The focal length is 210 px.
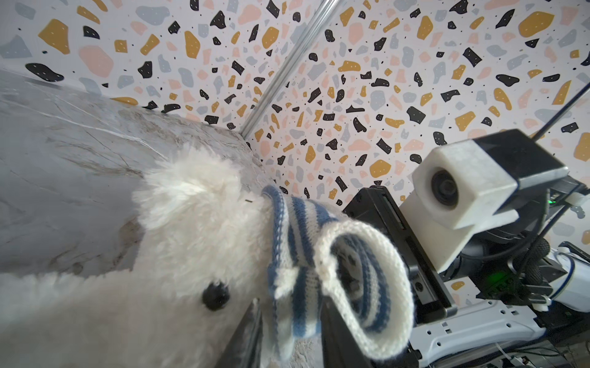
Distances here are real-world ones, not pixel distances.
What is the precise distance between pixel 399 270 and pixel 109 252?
14.28 inches

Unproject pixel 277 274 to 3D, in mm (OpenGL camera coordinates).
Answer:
(-6, -35, -96)

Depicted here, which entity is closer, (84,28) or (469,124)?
(84,28)

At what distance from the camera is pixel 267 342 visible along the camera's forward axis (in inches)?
3.89

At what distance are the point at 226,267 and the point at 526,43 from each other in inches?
34.99

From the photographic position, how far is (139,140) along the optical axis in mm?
457

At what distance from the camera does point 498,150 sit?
9.7cm

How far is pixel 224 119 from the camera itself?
791 mm

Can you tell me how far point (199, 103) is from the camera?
0.68 metres

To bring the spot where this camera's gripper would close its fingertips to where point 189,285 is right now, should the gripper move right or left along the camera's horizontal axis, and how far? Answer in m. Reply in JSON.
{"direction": "left", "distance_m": 0.052}

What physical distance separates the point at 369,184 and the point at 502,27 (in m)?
0.52

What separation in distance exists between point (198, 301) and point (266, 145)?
31.88 inches

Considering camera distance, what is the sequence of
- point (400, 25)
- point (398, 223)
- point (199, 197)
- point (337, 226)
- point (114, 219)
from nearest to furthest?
point (337, 226) < point (199, 197) < point (398, 223) < point (114, 219) < point (400, 25)

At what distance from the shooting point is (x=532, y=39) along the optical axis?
1.782 ft

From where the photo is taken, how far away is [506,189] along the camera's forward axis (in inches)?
3.46

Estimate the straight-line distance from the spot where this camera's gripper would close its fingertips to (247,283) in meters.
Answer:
0.03

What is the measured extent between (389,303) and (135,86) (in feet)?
2.25

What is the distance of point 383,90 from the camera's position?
2.258ft

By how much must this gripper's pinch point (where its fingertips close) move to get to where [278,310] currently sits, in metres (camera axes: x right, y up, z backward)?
(-0.005, -0.001, -0.004)

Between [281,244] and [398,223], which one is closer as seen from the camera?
[281,244]

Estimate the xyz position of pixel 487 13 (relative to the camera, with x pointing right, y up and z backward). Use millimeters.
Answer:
(546, 468, -576)

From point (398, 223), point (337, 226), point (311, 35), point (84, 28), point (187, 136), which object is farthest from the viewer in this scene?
point (311, 35)

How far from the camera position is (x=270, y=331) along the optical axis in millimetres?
99

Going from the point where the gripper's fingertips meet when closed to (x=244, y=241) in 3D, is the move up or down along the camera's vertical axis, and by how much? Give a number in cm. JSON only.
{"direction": "up", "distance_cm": 2.7}

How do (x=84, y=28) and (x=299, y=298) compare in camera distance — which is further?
(x=84, y=28)

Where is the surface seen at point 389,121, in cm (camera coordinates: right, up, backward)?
(32.9, 22.5, -68.7)

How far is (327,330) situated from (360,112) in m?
0.75
